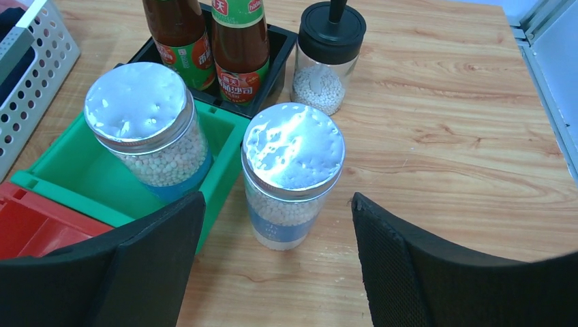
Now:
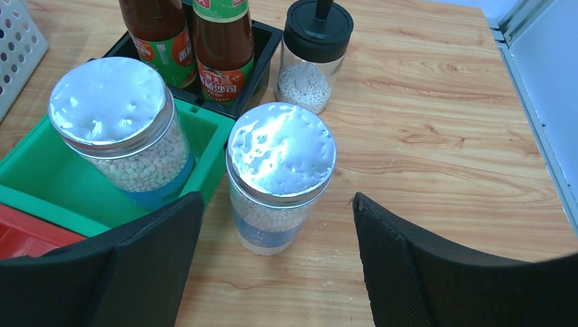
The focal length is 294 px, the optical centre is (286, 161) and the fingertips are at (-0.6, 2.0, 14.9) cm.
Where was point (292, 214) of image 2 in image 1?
[304, 208]
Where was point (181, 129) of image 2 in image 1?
[200, 129]
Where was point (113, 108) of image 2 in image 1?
[139, 109]
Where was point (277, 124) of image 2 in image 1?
[289, 123]
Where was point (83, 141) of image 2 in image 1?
[113, 138]
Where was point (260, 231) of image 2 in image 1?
[273, 225]
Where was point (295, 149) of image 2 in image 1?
[306, 146]
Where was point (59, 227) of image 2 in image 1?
[91, 218]
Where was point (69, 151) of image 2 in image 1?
[101, 148]
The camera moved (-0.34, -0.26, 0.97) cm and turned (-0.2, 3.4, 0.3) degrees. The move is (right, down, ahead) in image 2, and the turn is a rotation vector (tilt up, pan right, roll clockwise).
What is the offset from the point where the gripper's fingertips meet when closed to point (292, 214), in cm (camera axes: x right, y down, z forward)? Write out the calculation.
Same point in image 1: (304, 208)
Lens distortion: small
Corrected for the turn = (304, 208) rotated by (0.2, -3.4, -0.3) degrees = (287, 207)
Parallax in y = 207 - 214 = -7 px, too small to triangulate
Estimated depth ≈ 16.1 cm
Right of the camera = (x - centre x) × depth / focal length = (292 - 286) × 16.1 / 294 = 0.3 cm
Down from the camera = (y - centre y) × depth / focal length = (214 - 161) × 16.1 / 294 = 2.9 cm
Offset = (right, down, depth) - fingertips = (0.3, 2.9, 16.1) - (-0.6, 2.0, 14.9) = (0.9, 0.9, 1.2) cm
Between the fingers? maybe
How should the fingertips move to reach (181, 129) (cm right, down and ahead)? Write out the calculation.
Same point in image 1: (200, 129)
Lens distortion: small
Corrected for the turn = (200, 129) rotated by (0.2, -3.4, -0.3) degrees = (180, 128)
Parallax in x = 180 - 181 = -1 px, too small to triangulate
Estimated depth ≈ 19.0 cm
Right of the camera = (x - centre x) × depth / focal length = (181 - 286) × 19.0 / 294 = -6.8 cm
Down from the camera = (y - centre y) × depth / focal length = (129 - 161) × 19.0 / 294 = -2.1 cm
Offset = (right, down, depth) - fingertips = (-6.8, -2.1, 19.0) - (-0.6, 2.0, 14.9) = (-6.2, -4.1, 4.1) cm
Between the fingers? no
